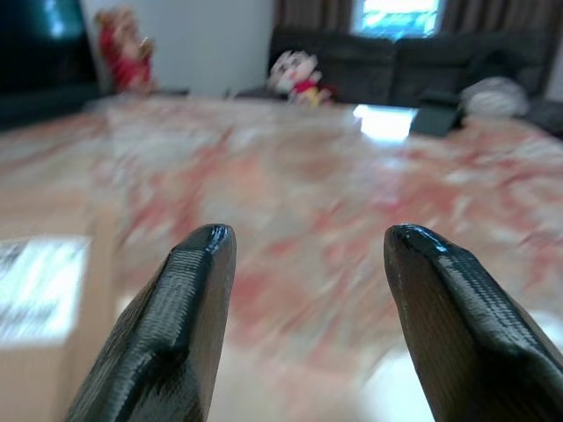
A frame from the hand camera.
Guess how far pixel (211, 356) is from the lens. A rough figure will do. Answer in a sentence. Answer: Pixel (211, 356) sits about 0.07 m away.
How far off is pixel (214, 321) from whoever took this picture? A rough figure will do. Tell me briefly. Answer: Close to 0.07 m.
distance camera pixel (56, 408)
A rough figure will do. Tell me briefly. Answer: Around 0.15 m.
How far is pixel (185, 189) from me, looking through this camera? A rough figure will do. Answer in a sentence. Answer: I'd estimate 0.38 m.
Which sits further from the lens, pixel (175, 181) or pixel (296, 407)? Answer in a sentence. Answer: That would be pixel (175, 181).
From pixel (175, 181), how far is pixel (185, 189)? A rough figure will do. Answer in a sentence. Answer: My estimate is 0.03 m.
